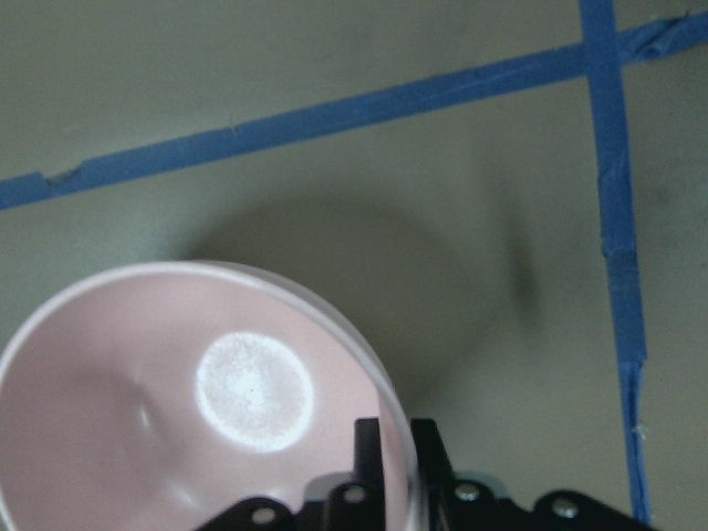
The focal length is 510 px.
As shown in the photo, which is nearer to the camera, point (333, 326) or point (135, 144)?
point (333, 326)

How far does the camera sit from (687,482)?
0.607 feet

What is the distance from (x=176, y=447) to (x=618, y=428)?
15.8 cm

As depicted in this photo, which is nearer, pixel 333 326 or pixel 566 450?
pixel 333 326

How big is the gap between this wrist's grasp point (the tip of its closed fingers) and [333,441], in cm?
2.9

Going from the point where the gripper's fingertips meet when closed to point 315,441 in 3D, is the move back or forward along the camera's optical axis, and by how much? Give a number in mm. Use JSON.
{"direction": "forward", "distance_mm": 22}

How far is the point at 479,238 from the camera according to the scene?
0.171 metres

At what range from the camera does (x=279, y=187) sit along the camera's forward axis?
0.173 meters

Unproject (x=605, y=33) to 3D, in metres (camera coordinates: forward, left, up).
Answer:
(0.155, -0.076, 0.071)

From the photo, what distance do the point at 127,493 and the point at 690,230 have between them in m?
0.205

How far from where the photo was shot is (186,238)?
180 millimetres

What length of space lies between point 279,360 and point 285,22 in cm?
11.0

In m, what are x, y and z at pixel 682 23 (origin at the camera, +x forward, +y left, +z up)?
(0.152, -0.098, 0.073)

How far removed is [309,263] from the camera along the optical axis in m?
0.178

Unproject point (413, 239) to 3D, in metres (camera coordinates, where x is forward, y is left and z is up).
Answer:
(0.173, -0.019, 0.009)

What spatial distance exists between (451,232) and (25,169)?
14.9 centimetres

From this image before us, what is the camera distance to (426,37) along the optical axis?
15.9 centimetres

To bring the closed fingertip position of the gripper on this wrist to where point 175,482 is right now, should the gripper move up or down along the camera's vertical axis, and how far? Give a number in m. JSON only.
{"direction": "down", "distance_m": 0.019}

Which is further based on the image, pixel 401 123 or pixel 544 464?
pixel 544 464

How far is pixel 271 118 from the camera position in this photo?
16.8cm

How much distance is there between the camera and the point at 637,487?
18.7cm

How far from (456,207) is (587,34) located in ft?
0.212

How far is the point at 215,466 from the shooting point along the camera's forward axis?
186 millimetres

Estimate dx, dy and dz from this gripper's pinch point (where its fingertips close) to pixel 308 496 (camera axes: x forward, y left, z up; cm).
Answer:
(1.1, 2.8, -1.9)

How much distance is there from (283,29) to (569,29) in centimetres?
8.8
